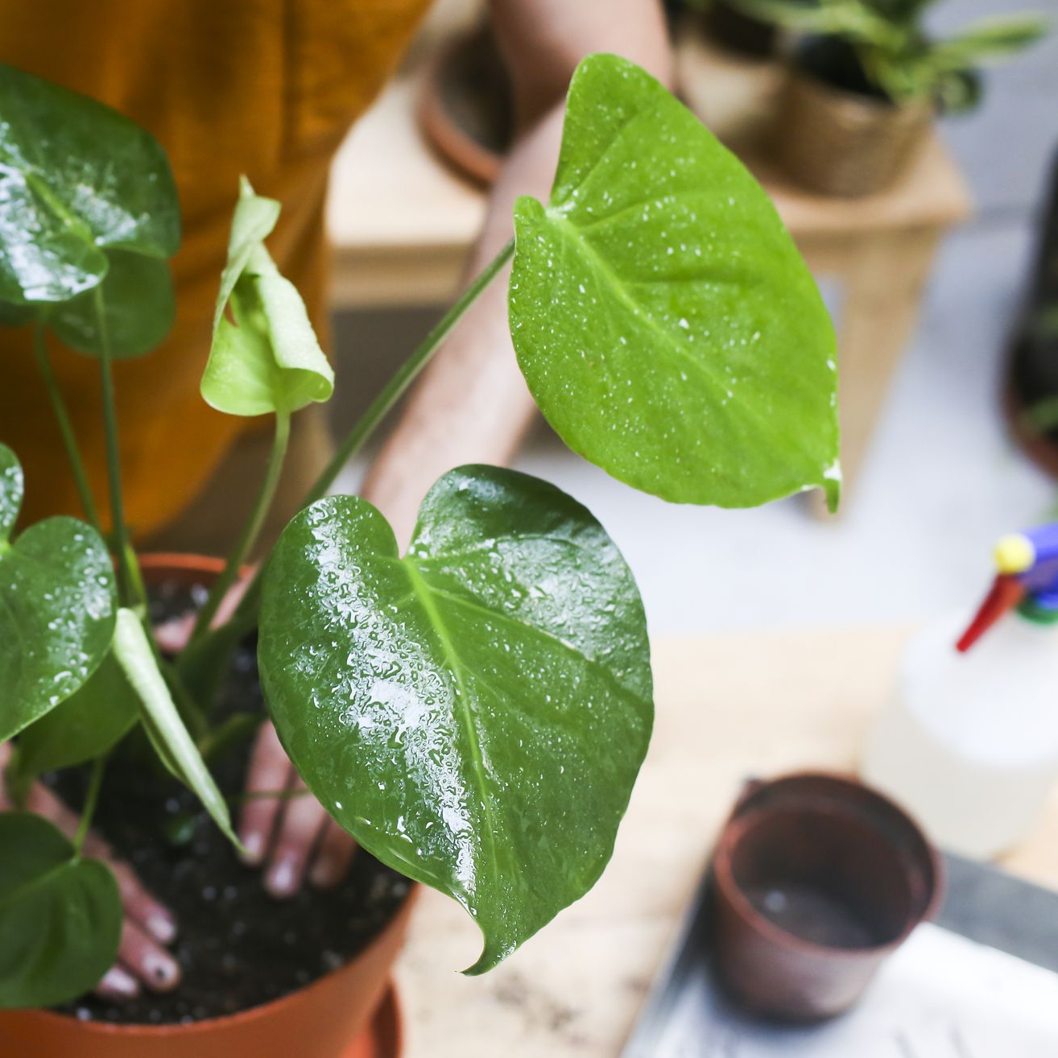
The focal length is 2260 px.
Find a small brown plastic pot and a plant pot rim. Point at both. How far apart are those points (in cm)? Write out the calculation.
Small brown plastic pot: pixel (816, 893), depth ~ 102.3 cm
Plant pot rim: pixel (167, 1031), depth ~ 82.4 cm
Offset across the image ~ 29.1 cm
Depth offset = 102.3 - 82.4 = 19.9 cm
Total distance = sqrt(offset across the image**2 + depth offset**2) = sqrt(29.1**2 + 19.9**2) = 35.3 cm
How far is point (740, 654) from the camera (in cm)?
116.2
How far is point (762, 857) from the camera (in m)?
1.024
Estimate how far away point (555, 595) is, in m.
0.715
